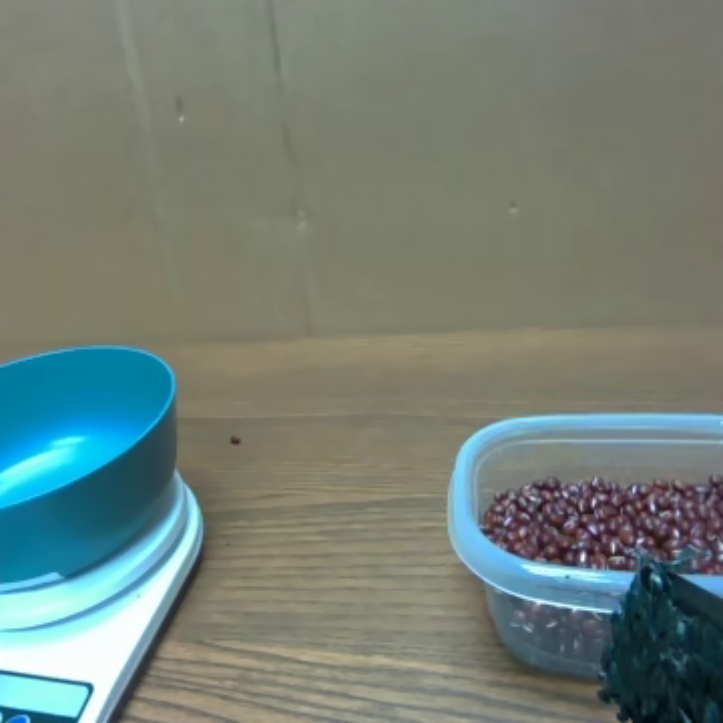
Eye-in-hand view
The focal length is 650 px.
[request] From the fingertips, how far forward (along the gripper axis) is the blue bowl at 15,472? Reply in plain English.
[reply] Depth-wise, along the approach, the blue bowl at 15,472 lies in front of the fingers by 0.264 m.
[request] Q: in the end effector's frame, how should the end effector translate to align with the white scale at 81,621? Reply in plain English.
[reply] Along its own axes, the gripper should go toward the white scale by 0.112 m left and 0.175 m down.
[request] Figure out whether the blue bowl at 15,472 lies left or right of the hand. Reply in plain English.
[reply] Relative to the end effector, the blue bowl at 15,472 falls on the left.
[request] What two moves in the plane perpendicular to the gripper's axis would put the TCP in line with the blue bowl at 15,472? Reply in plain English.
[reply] To center the blue bowl at 15,472 on the tool axis, the gripper moves 0.185 m left and 0.161 m down.
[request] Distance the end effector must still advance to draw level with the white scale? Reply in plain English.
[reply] The gripper's remaining advance to be level with the white scale is 0.160 m.
